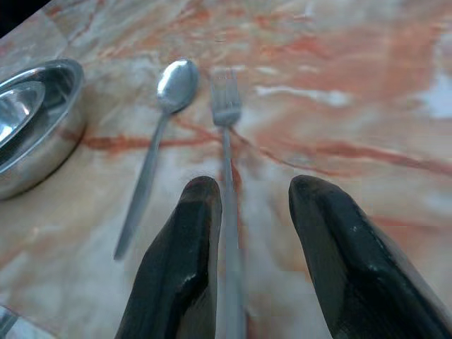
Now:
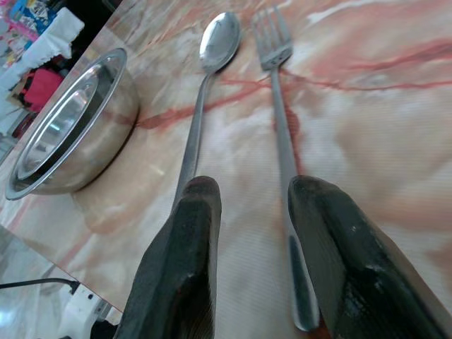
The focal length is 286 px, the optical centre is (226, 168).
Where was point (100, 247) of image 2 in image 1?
[31, 267]
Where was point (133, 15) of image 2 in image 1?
[81, 14]
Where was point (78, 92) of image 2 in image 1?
[13, 92]
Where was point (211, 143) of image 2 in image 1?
[162, 180]
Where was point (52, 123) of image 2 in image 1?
out of view
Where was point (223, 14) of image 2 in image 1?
[184, 62]
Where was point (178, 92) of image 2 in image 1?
[130, 119]
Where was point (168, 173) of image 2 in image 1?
[116, 201]
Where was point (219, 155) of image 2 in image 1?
[170, 194]
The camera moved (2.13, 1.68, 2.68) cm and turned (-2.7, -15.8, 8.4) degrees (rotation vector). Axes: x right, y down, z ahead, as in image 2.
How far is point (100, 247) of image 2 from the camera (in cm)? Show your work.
Match in image 1: (31, 267)
Lens distortion: small
With the camera's turn undone = (31, 267) rotated by (2.7, 15.8, -8.4) degrees = (145, 259)
Parallax in x = 145 - 100 = 45 px
Pixels from centre = 145 - 226 = -81 px
Depth = (focal length * move right - pixels from centre * move ahead) / parallax = (286 * 2.13 - (-81) * 2.68) / 45 = (609.18 - (-217.08)) / 45 = 826.26 / 45 = 18.4 cm
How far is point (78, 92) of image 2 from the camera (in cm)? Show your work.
Match in image 1: (13, 92)
Lens distortion: small
With the camera's turn undone = (13, 92) rotated by (2.7, 15.8, -8.4) degrees = (107, 112)
Parallax in x = 107 - 78 = 29 px
Pixels from centre = 107 - 226 = -119 px
Depth = (focal length * move right - pixels from centre * move ahead) / parallax = (286 * 2.13 - (-119) * 2.68) / 29 = (609.18 - (-318.92)) / 29 = 928.1 / 29 = 32.0 cm
